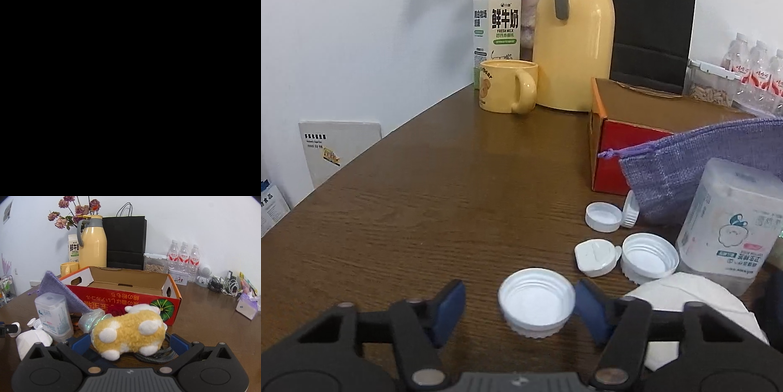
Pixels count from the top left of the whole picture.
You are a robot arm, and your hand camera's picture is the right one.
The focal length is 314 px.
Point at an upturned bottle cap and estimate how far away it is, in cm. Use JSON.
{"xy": [536, 306], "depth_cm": 15.8}
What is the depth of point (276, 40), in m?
0.787
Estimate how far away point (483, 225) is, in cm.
24.3
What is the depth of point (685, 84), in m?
0.573
